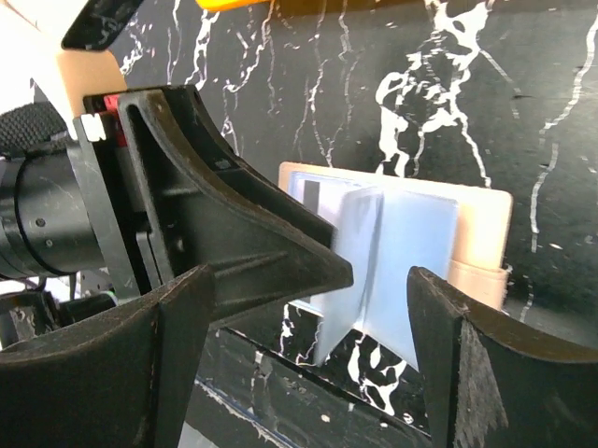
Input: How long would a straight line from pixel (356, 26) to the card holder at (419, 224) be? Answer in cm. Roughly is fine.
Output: about 13 cm
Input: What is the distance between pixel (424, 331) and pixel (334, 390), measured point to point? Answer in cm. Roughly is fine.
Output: about 19 cm
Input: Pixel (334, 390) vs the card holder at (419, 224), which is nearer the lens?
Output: the card holder at (419, 224)
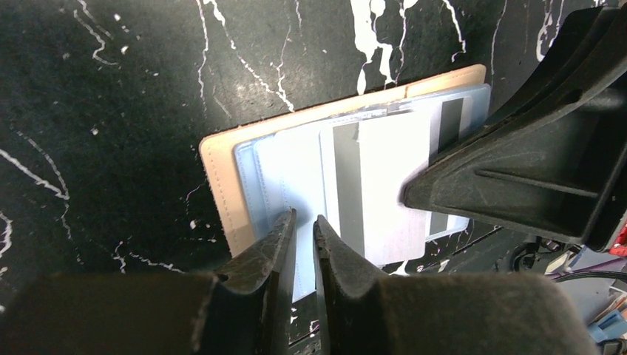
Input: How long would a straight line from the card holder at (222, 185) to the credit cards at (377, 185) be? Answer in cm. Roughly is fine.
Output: about 8 cm
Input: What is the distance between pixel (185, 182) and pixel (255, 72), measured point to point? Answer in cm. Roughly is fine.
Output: about 5 cm
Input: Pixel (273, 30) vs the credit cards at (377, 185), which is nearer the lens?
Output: pixel (273, 30)
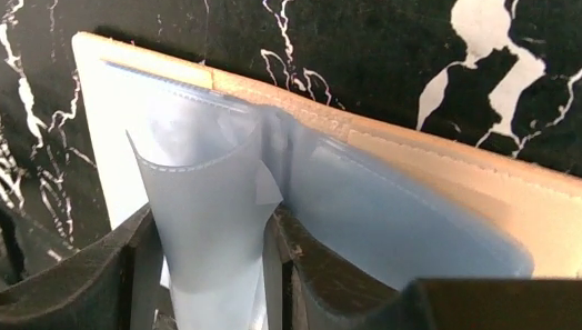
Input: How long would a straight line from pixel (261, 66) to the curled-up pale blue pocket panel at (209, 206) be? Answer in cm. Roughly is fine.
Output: about 4 cm
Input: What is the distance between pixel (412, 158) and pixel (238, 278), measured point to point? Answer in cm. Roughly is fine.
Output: about 6 cm
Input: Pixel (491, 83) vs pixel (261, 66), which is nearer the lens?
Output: pixel (491, 83)
